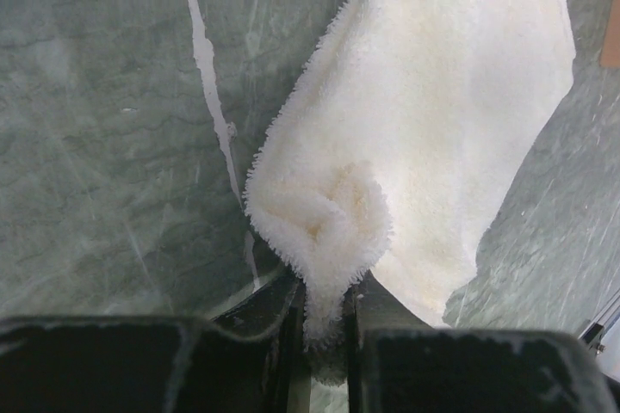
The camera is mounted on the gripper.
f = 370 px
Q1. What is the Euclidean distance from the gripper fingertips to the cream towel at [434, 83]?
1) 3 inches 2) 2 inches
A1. 1

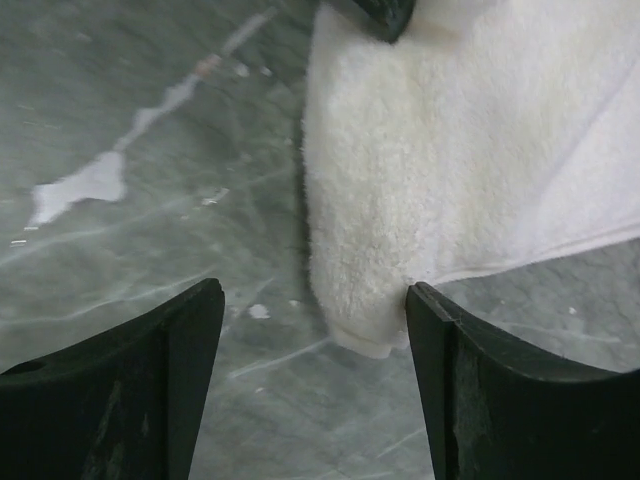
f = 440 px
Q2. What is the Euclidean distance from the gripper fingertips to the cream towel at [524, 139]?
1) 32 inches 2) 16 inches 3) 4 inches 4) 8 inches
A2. 3

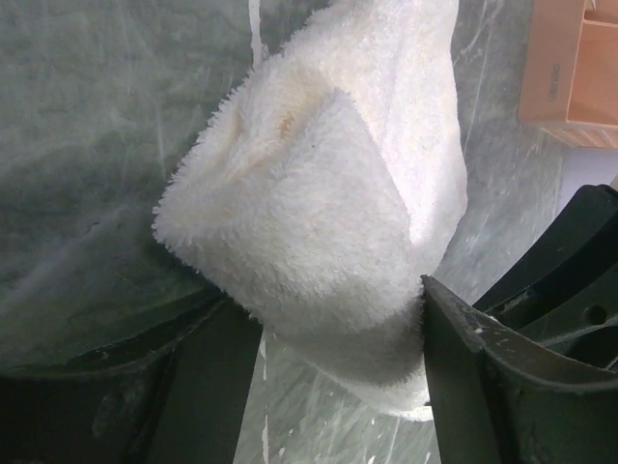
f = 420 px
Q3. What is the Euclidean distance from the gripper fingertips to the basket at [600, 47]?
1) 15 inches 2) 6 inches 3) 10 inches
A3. 1

